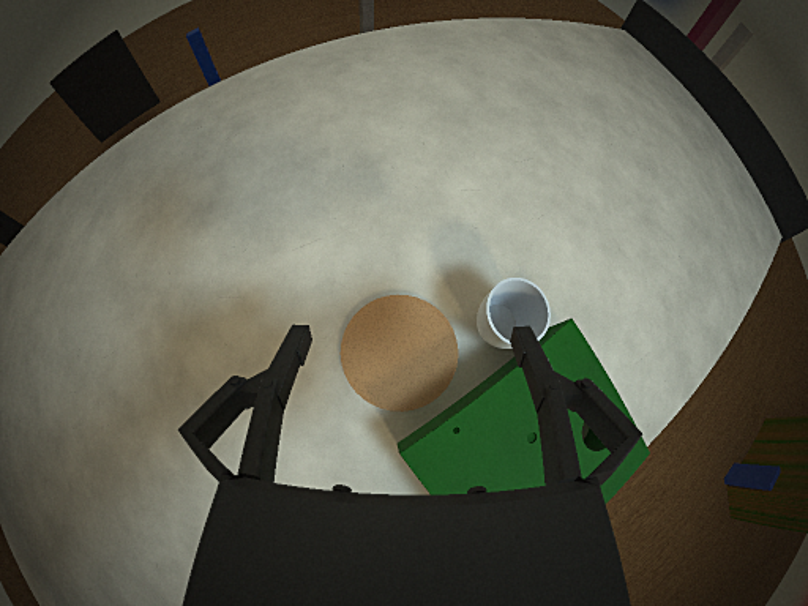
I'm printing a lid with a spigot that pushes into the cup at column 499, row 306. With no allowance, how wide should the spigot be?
approx. 4.3 centimeters
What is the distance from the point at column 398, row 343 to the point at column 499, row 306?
approx. 8.5 centimeters
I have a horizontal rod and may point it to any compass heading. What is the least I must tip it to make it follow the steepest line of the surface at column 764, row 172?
approx. 90 degrees
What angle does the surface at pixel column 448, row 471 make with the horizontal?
approx. 0 degrees
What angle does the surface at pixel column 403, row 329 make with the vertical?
approx. 90 degrees
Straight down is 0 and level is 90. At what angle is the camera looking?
approx. 15 degrees
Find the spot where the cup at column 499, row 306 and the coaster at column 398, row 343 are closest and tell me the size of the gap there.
approx. 1.8 centimeters
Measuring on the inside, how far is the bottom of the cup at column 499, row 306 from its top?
approx. 4.3 centimeters
